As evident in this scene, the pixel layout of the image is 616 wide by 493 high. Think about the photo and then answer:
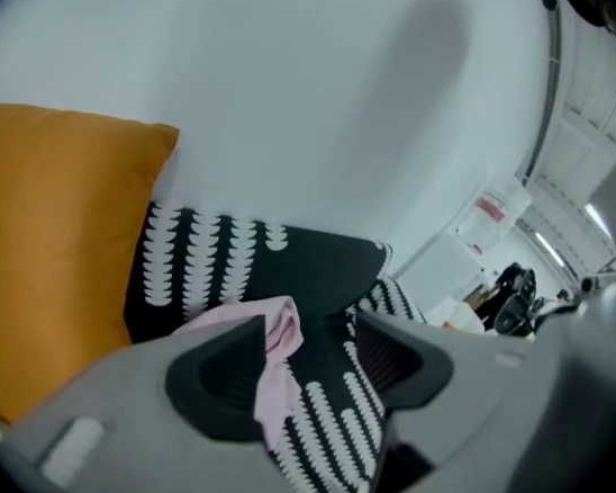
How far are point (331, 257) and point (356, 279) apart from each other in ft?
0.522

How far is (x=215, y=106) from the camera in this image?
0.194 meters

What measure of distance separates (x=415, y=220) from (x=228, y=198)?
761 millimetres

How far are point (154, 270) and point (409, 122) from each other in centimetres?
67.8

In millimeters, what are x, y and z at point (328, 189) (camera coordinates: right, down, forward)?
(52, -142, 407)

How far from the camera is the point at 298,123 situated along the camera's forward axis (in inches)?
10.38

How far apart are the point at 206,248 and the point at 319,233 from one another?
29.2 centimetres

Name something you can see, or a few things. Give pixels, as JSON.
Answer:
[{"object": "pink cloth", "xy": [275, 370]}]

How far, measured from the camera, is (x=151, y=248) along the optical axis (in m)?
0.261

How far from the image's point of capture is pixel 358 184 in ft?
1.399

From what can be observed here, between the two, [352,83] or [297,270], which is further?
[297,270]

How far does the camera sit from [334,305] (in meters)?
0.589

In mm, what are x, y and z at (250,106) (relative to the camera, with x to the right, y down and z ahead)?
(-93, -225, 214)

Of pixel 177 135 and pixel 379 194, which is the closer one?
pixel 177 135

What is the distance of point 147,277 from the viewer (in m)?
0.268

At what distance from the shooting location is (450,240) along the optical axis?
0.872 meters

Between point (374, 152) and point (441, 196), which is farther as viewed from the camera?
point (441, 196)

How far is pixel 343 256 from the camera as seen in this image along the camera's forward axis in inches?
20.49
